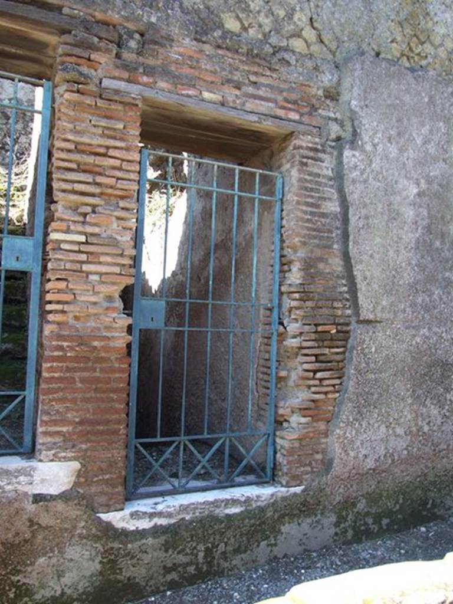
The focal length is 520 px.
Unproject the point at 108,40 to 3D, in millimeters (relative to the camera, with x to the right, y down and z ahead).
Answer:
(-757, -1684, 3332)

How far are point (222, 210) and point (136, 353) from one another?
2.09m

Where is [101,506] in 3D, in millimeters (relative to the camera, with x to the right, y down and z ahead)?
(-774, 1266, 3197)

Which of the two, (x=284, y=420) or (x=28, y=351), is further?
(x=284, y=420)

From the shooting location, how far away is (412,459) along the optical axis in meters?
4.37

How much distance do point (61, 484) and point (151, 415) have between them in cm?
294

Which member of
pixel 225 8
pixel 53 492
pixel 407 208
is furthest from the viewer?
pixel 407 208

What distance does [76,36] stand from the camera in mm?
3230

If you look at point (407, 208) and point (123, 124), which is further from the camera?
point (407, 208)

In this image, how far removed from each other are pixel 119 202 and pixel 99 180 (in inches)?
7.1

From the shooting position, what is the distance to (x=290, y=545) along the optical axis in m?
3.82

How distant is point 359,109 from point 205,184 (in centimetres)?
187

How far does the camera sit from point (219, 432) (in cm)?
482

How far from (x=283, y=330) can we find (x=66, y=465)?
5.99ft

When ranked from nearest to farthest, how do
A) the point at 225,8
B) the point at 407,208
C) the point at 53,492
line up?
the point at 53,492, the point at 225,8, the point at 407,208

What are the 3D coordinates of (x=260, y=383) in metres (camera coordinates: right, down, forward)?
(0.28, 0.66, 4.21)

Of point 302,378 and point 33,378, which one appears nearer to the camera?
point 33,378

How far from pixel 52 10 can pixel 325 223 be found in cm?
236

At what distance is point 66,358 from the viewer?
314 centimetres

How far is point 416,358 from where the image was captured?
4.40 metres

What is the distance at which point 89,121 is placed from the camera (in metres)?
3.26

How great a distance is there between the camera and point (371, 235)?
4176mm

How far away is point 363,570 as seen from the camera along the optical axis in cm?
196
